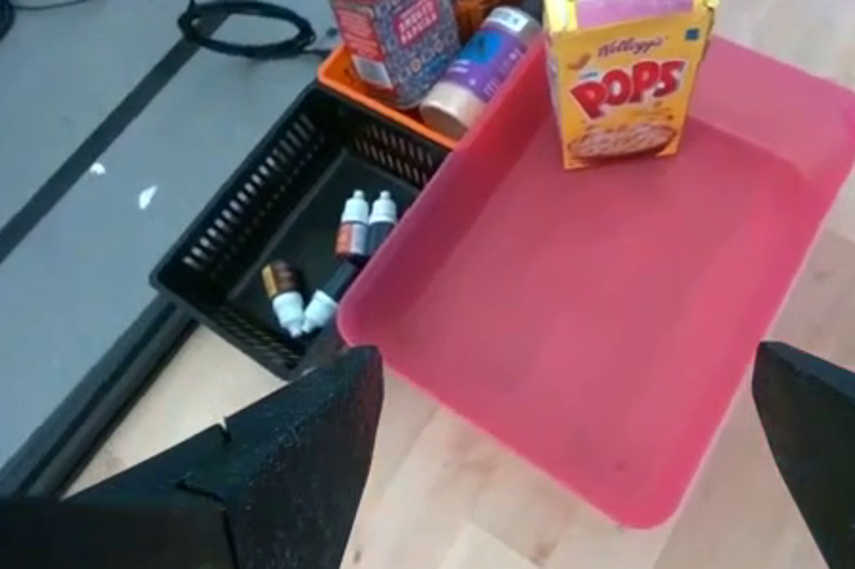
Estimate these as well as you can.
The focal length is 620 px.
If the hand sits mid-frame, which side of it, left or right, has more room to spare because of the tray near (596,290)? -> left
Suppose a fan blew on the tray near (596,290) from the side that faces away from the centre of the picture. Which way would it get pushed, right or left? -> left
